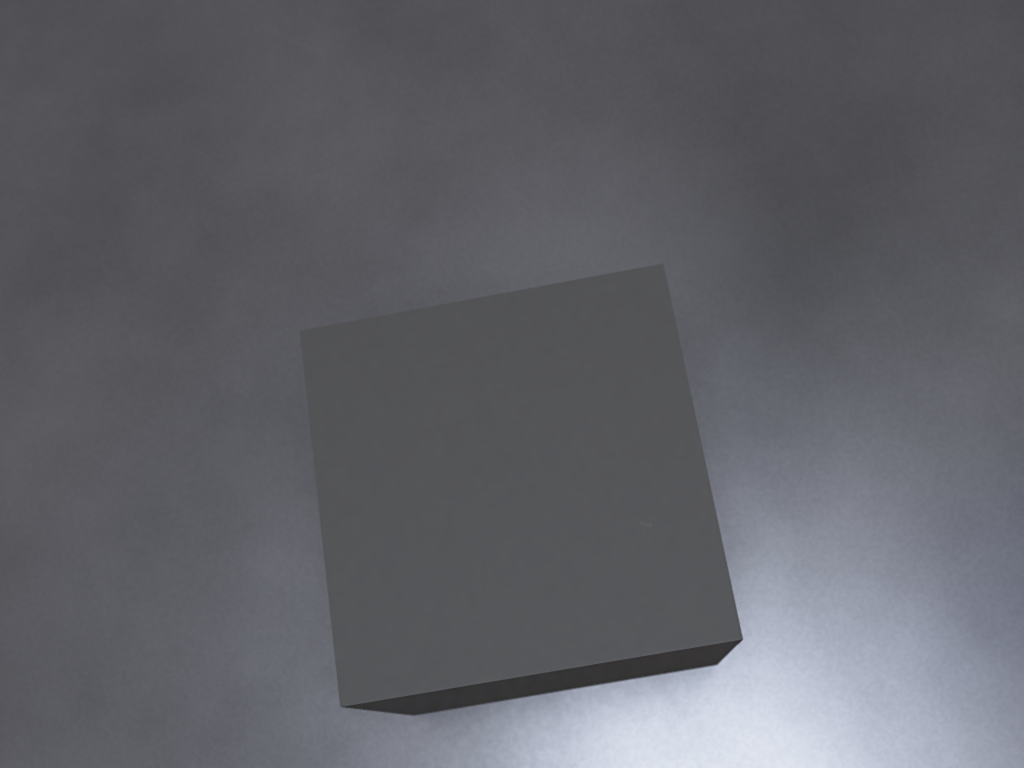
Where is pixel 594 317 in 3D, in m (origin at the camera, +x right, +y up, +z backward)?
(0.013, 0.011, -0.191)

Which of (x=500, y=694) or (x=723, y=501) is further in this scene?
(x=723, y=501)

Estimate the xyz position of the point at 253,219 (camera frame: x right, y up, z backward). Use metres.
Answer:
(-0.059, 0.038, -0.271)

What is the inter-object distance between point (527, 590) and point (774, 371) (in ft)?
0.31

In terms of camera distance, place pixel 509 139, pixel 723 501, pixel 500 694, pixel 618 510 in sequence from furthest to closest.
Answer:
pixel 509 139 → pixel 723 501 → pixel 500 694 → pixel 618 510

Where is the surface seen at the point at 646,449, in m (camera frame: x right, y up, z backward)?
(0.021, -0.010, -0.184)

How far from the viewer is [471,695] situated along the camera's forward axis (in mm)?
201

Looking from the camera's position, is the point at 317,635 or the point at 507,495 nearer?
the point at 507,495

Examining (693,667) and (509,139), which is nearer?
(693,667)

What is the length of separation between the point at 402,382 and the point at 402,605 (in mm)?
36

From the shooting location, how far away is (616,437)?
185mm

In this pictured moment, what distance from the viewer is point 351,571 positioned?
0.18 m

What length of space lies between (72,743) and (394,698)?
99mm

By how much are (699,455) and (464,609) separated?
0.142 feet

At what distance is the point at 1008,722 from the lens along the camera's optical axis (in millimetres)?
224

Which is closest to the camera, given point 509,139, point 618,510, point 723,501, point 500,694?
point 618,510

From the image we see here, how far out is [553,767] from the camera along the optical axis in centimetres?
23.0

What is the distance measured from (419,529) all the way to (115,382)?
0.363 feet

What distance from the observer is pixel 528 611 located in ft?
0.59

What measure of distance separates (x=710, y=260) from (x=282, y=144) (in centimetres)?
10.3

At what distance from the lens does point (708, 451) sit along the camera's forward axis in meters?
0.24

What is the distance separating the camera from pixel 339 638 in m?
0.18

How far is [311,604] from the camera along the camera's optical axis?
0.801 feet
